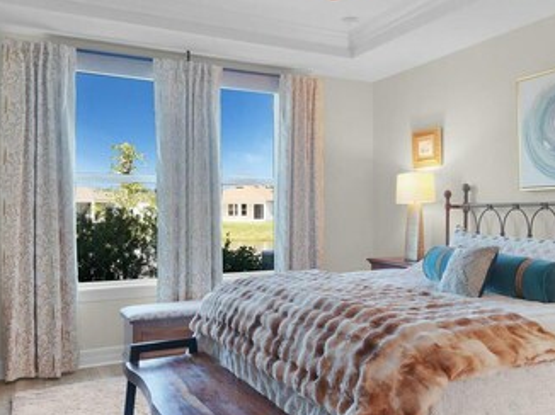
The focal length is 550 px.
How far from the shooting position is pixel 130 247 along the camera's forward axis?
202 inches

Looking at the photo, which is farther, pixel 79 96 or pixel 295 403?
pixel 79 96

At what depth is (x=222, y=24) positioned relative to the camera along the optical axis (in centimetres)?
459

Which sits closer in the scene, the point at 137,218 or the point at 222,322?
the point at 222,322

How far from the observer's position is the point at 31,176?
14.6 ft

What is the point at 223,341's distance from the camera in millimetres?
2959

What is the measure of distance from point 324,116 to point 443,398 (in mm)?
4166

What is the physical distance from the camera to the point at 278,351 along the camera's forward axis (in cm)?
240

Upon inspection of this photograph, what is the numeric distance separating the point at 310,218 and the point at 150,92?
1.88m

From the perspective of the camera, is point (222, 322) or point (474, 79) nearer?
point (222, 322)

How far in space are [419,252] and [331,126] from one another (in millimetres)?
1665

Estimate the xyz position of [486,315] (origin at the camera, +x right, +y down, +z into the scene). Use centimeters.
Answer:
(84, 44, 213)

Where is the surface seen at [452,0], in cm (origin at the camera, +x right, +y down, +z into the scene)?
(123, -145, 378)

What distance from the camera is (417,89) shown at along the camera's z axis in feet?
17.0

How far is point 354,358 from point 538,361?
2.29 ft

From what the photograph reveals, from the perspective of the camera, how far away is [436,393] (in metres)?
1.71

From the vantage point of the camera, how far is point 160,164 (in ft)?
16.1

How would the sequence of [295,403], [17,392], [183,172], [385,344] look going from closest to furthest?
[385,344], [295,403], [17,392], [183,172]

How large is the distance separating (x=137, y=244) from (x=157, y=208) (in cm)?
43

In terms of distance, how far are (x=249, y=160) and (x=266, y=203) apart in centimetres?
46

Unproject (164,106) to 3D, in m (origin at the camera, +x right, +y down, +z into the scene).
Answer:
(-0.95, -0.87, 4.93)

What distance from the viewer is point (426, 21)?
403 cm

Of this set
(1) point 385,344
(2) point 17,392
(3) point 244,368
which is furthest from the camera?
(2) point 17,392
